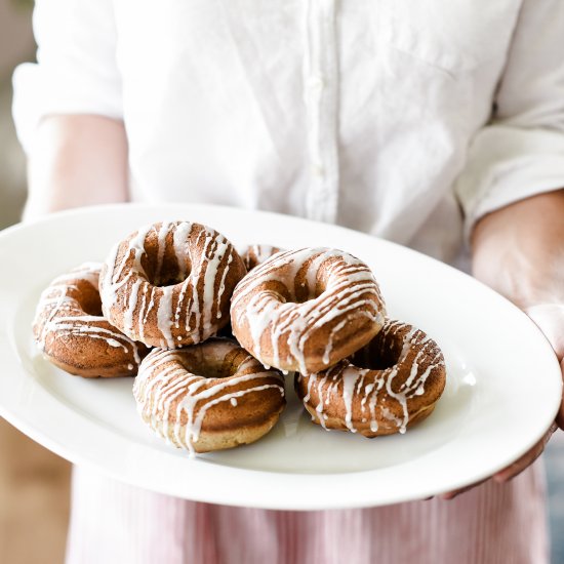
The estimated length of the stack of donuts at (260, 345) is 21.4 centimetres.
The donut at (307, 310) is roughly 7.7 centimetres across.
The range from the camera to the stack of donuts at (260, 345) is 59.4 centimetres.
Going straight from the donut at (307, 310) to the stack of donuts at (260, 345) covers 2.9 centimetres.
